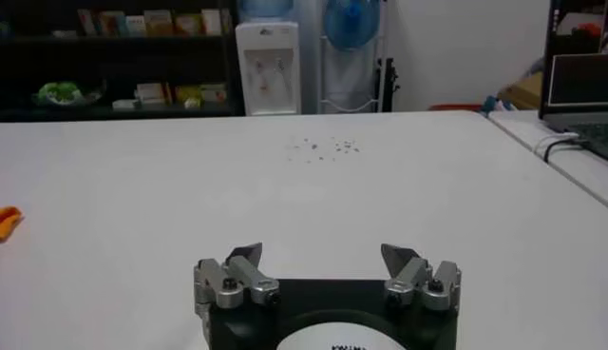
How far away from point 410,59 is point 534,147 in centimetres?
158.0

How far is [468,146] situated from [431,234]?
23.8 cm

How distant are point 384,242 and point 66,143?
584mm

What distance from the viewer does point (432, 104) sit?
201.9 centimetres

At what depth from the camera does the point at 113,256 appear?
0.313 metres

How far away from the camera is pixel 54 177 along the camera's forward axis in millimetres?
456

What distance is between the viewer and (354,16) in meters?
1.340

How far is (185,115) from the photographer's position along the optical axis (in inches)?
69.20

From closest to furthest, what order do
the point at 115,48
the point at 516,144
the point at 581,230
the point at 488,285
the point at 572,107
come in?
the point at 488,285
the point at 581,230
the point at 516,144
the point at 572,107
the point at 115,48

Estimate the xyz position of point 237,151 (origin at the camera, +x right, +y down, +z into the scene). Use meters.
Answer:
(-0.114, -0.040, 0.509)

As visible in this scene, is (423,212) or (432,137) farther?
(432,137)

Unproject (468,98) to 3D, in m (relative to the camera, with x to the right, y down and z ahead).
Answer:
(1.044, -0.504, 2.003)

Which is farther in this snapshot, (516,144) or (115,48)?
(115,48)

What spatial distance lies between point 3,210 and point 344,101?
5.949ft

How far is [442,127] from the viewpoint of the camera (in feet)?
1.845

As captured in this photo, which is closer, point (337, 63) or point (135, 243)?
point (135, 243)

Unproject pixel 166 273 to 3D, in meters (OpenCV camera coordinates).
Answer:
(-0.132, 0.091, 0.291)

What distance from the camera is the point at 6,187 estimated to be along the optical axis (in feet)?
1.421

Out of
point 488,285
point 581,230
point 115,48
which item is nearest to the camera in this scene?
point 488,285

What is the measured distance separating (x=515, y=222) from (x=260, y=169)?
0.323m

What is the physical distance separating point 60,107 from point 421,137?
1.997 metres

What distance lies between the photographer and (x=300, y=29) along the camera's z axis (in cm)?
179.1

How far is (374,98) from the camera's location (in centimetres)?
194.9
